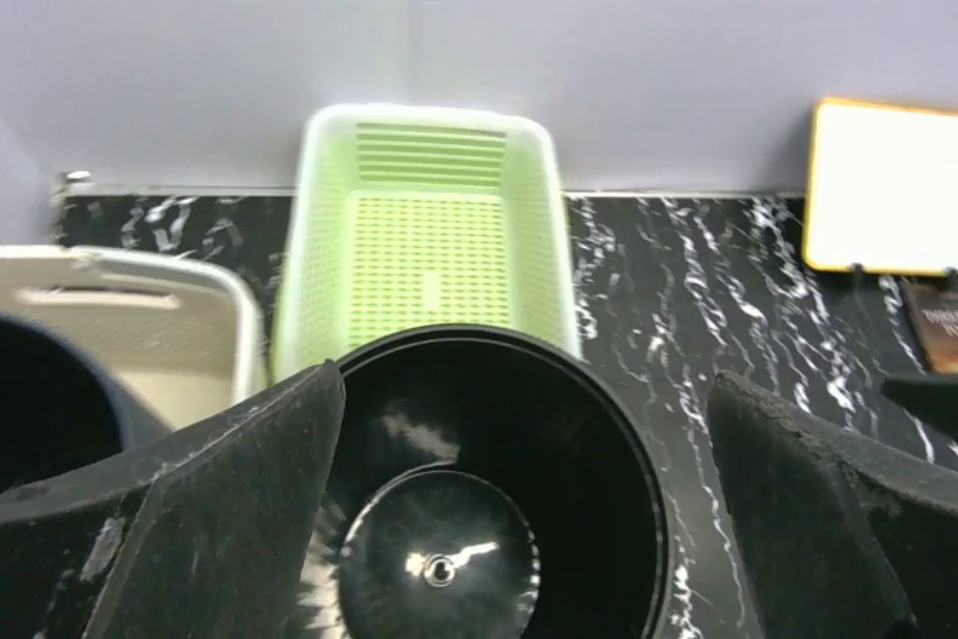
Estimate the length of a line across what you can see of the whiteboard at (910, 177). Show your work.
Physical span ~ 21.2 cm
Opposite edges: (902, 273), (917, 108)
Span in the image = sqrt((917 - 902)**2 + (273 - 108)**2) = 166 px
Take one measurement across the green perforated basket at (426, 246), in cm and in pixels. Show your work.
Physical span ~ 27.2 cm
Opposite edges: (288, 244), (565, 222)
Span in the image = sqrt((565 - 288)**2 + (244 - 222)**2) = 278 px
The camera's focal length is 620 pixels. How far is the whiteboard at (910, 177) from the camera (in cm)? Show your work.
Distance = focal length * physical span / span in the image = 620 * 21.2 / 166 = 79.2 cm
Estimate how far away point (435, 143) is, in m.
0.700
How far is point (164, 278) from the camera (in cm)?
46.3
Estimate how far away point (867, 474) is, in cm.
8.2
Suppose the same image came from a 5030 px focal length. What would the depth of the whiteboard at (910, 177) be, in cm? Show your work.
Distance = focal length * physical span / span in the image = 5030 * 21.2 / 166 = 642.4 cm
